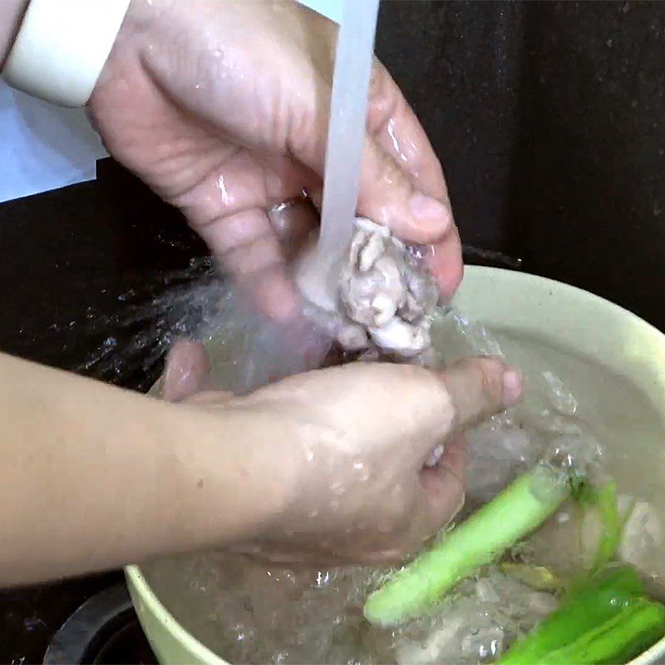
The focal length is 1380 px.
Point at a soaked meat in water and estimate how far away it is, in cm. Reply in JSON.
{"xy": [377, 298], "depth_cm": 54.4}
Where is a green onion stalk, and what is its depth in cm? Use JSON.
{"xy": [470, 544], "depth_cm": 57.9}
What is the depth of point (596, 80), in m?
0.66
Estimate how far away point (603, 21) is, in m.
0.64
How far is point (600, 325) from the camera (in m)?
0.61
